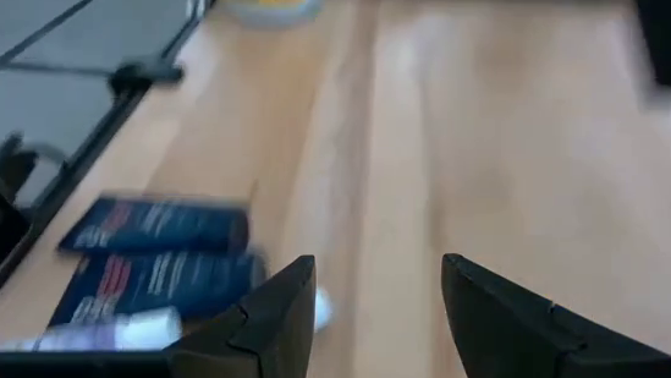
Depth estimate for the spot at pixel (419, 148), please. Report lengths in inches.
11.1 in or so.
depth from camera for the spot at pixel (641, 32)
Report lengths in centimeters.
I'd say 12.6 cm.
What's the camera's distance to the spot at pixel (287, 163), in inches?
It's about 10.6 in away.
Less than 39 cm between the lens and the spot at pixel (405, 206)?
yes
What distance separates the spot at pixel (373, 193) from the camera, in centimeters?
25.1 cm.
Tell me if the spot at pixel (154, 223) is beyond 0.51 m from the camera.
no
